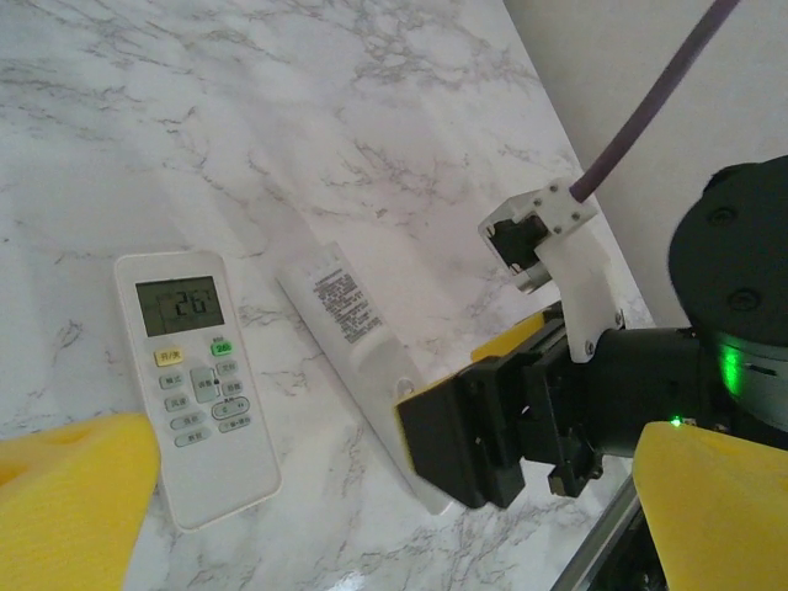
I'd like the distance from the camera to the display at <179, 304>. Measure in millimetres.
237
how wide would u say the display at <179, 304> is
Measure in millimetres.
36
